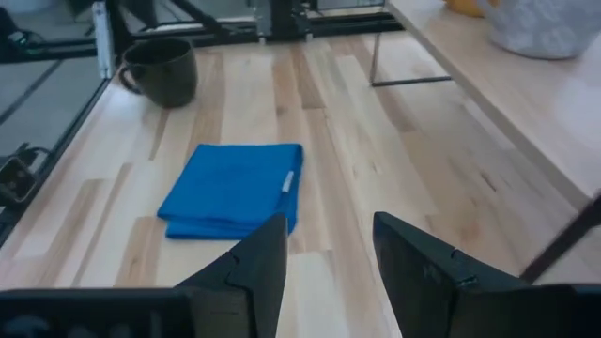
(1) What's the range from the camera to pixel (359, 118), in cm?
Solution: 48.3
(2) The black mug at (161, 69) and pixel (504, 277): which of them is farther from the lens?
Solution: black mug at (161, 69)
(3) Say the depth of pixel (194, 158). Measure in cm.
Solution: 40.6
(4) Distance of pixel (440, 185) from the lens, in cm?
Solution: 37.8
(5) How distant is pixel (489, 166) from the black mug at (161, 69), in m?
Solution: 0.487
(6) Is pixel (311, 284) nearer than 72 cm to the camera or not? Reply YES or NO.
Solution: YES
